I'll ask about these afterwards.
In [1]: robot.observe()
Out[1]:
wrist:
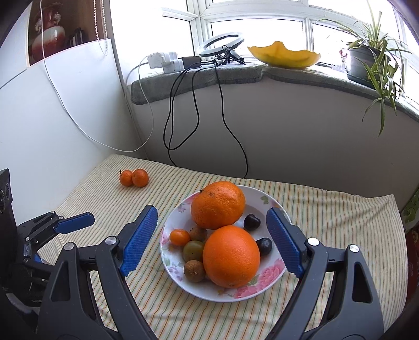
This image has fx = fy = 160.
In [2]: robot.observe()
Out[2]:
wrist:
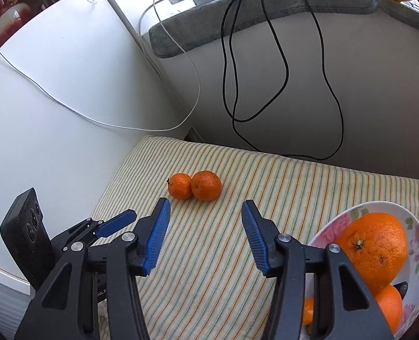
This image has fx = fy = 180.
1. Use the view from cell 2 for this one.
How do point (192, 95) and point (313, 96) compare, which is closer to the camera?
Point (313, 96).
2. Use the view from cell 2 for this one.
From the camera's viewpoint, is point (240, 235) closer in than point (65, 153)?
Yep.
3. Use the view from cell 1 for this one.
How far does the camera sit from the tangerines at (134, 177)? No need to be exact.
Approximately 13 inches.
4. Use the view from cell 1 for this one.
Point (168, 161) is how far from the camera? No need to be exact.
Approximately 23 inches.
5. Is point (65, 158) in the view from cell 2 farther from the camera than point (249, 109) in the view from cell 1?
Nope.
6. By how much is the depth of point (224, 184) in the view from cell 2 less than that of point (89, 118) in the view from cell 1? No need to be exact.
6 inches.
